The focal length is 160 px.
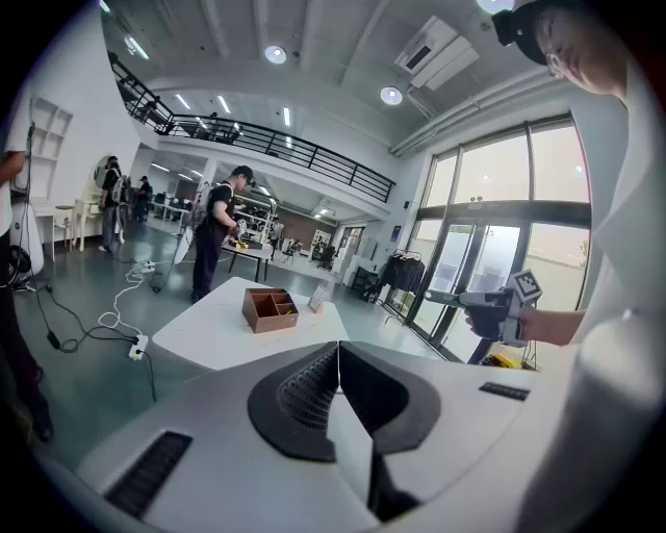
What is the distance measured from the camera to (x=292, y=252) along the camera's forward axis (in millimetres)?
5402

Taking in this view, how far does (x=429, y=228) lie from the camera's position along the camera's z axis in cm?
339.3

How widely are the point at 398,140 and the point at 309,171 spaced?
313.4 cm

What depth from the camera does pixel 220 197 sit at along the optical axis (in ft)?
4.085

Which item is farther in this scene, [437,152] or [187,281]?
[437,152]

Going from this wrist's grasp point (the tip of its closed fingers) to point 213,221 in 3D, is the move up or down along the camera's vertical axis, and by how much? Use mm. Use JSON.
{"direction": "up", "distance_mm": 491}

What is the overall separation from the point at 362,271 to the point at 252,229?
3.359m

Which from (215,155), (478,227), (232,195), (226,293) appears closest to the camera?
(226,293)

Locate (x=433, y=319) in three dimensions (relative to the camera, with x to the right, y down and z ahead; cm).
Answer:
(189.0, 103.2, 264.6)

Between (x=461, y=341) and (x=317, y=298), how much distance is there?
2.635 m

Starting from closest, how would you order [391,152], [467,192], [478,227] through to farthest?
[478,227] < [467,192] < [391,152]

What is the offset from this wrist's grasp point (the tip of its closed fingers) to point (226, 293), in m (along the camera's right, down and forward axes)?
(-0.562, 0.089, 0.599)

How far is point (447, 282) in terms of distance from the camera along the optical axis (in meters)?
2.557

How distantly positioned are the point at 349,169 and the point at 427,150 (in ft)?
7.589

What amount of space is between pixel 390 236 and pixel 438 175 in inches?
83.83

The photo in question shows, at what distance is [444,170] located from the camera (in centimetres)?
318.7

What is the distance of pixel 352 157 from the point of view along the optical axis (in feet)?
13.519

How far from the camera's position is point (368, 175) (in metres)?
4.326

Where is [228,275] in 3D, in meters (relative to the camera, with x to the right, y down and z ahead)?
(-1.923, 0.183, 2.540)

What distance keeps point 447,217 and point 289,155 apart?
4212 millimetres

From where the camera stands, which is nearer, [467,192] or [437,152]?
[467,192]

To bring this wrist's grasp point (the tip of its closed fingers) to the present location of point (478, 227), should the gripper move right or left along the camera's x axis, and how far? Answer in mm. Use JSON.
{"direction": "right", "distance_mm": 2496}

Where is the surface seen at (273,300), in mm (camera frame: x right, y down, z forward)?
(-261, 149, 636)

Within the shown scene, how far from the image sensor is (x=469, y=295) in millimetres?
292

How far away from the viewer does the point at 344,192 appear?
161.20 inches

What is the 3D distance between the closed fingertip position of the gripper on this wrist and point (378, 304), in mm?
4160
